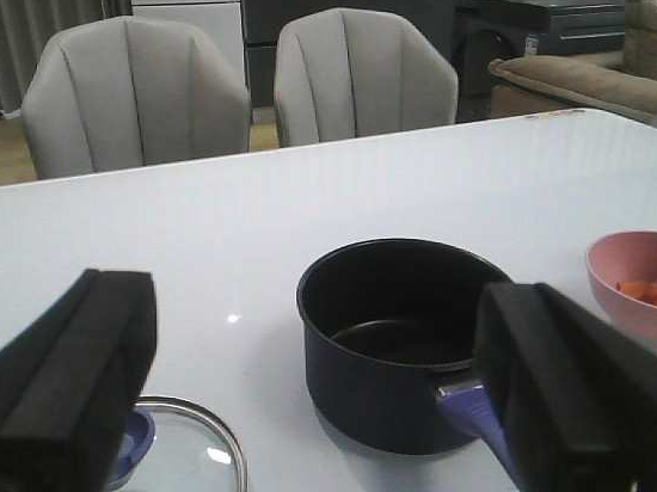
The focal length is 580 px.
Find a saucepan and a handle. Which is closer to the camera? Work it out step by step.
Saucepan: pixel (386, 306), depth ~ 54.1 cm
Handle: pixel (466, 407), depth ~ 34.4 cm
Depths: 34.4 < 54.1
Answer: handle
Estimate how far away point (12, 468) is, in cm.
7.0
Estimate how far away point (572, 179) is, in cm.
86.4
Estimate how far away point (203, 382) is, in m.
0.487
